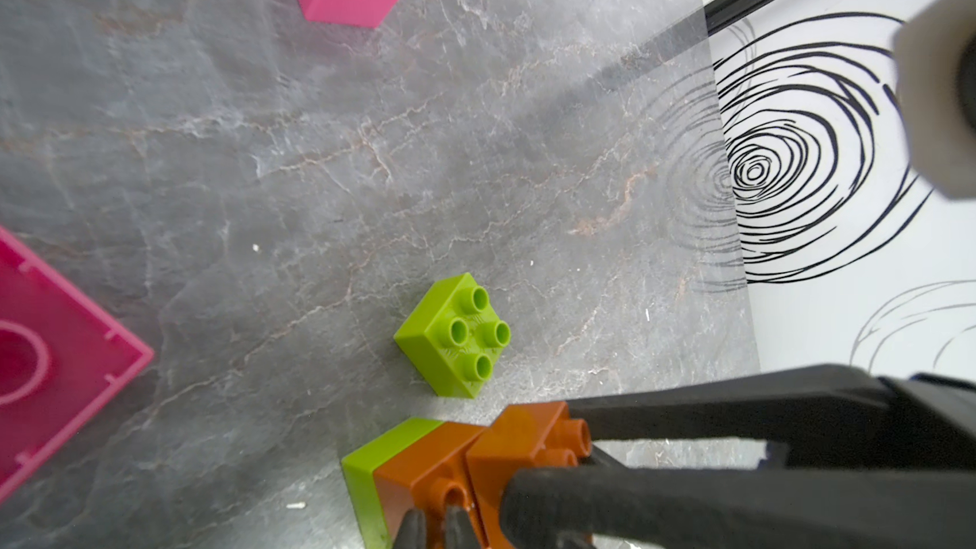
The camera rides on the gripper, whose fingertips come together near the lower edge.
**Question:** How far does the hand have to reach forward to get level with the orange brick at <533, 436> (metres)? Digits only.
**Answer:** 0.013

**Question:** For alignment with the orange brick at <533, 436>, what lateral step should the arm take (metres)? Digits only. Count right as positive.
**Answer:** 0.026

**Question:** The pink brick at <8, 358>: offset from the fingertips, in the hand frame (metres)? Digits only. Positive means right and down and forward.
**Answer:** [-0.075, -0.050, -0.005]

